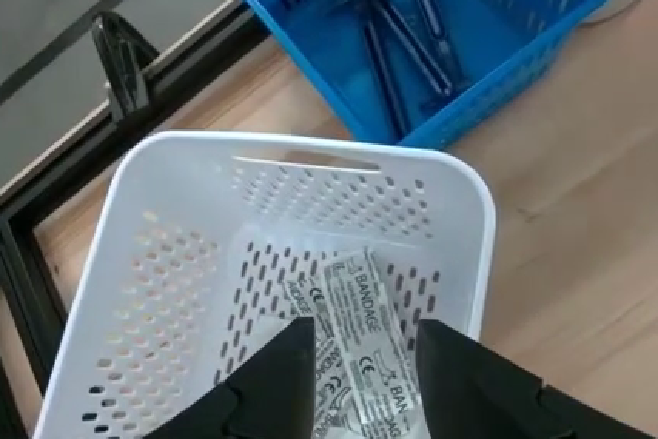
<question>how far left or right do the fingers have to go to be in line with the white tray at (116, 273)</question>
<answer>Estimate: 3.7 in left.</answer>
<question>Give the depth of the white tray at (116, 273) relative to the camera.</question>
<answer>The white tray at (116, 273) sits about 8.0 in away.</answer>
